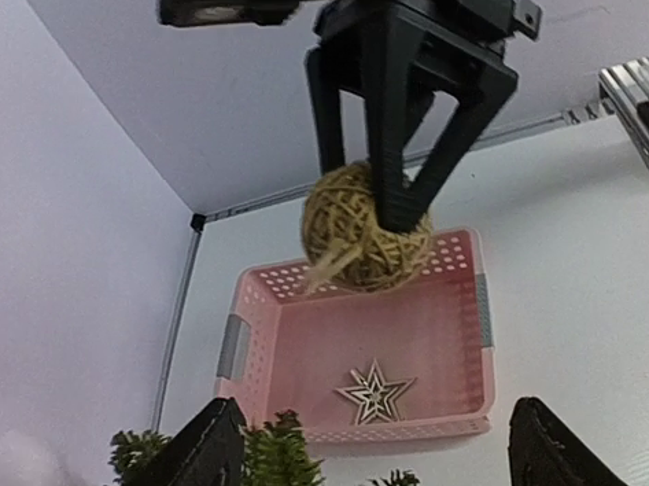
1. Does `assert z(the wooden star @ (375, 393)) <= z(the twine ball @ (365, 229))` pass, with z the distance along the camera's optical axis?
no
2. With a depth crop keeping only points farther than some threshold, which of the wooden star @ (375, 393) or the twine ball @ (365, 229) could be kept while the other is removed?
the wooden star
